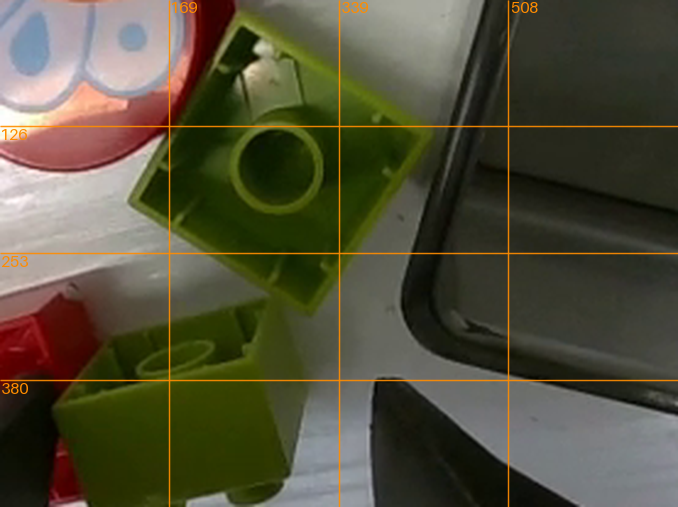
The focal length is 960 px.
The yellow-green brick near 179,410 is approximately 0.039m in width.
